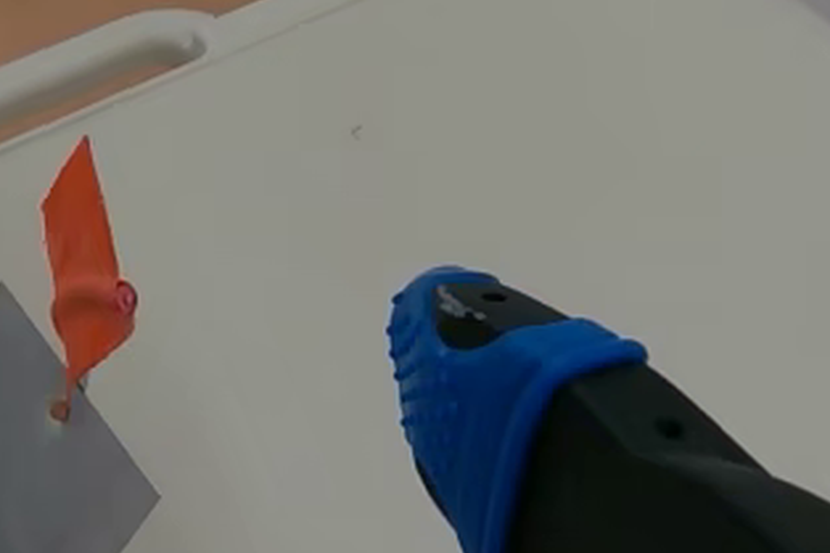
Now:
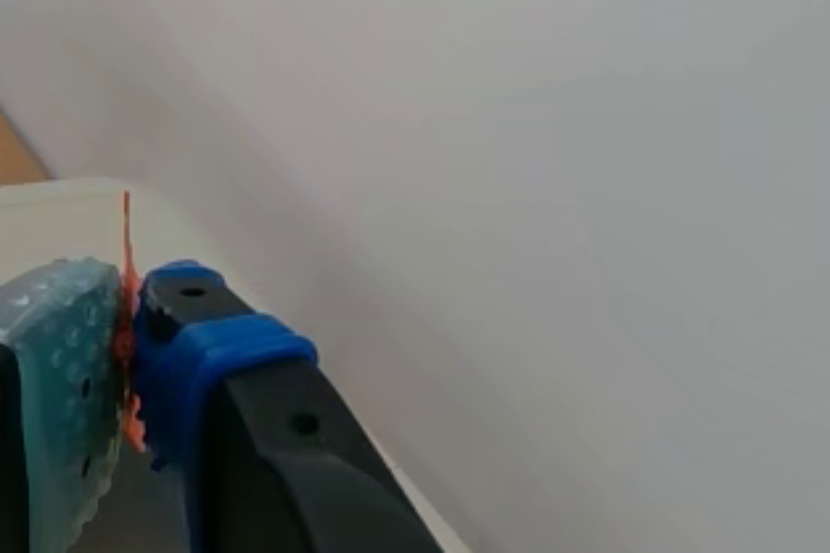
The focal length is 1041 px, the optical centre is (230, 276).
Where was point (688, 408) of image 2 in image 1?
out of view
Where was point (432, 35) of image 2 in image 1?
out of view
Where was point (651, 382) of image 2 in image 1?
out of view
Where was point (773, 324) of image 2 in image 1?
out of view
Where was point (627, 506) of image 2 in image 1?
out of view
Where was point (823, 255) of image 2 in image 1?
out of view
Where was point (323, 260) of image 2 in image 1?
out of view
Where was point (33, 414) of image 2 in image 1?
on the gripper
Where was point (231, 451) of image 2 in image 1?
on the gripper
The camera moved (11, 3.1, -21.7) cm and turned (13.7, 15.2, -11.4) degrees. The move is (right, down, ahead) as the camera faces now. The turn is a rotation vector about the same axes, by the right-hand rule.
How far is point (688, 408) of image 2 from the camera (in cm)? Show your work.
In image 1: out of view, so can't triangulate
Depth by eye ≈ 62.3 cm
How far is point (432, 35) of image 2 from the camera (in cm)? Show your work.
In image 1: out of view, so can't triangulate
Depth by eye ≈ 71.0 cm
